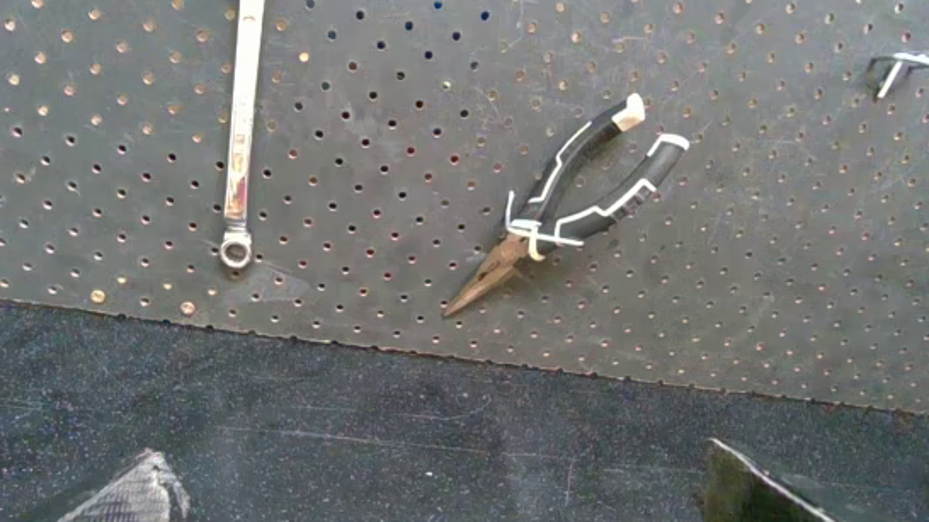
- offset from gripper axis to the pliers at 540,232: 2.2 in to the right, then 1.8 in down
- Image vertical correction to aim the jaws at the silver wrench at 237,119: up
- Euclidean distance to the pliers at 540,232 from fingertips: 9.7 in
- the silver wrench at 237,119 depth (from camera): 11.4 in
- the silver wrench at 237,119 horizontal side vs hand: left
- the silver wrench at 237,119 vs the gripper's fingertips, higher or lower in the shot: higher
